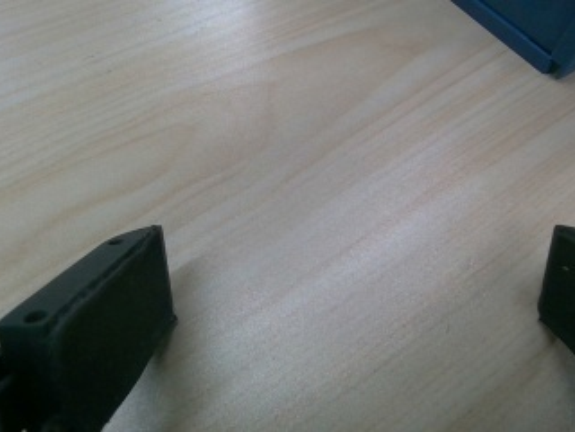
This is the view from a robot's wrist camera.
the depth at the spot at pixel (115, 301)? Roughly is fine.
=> It's about 7 centimetres away.
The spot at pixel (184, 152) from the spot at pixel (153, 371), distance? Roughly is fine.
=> They're about 6 centimetres apart.
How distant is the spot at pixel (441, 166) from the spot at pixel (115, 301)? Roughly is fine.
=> My estimate is 9 centimetres.
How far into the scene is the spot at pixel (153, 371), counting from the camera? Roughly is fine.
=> It's 9 centimetres away.
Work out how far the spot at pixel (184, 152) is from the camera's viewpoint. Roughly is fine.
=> The depth is 12 centimetres.
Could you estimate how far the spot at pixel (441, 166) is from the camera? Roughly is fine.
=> The depth is 11 centimetres.
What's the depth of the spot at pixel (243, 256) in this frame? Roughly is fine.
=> Maybe 10 centimetres.
